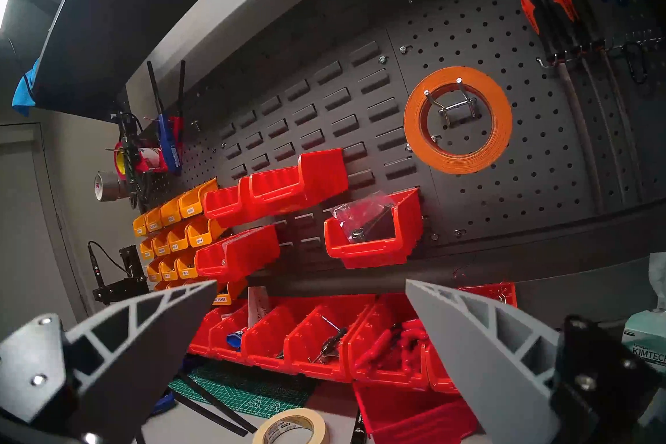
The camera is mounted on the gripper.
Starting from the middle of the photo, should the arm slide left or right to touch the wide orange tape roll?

right

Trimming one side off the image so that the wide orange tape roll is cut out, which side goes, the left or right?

right

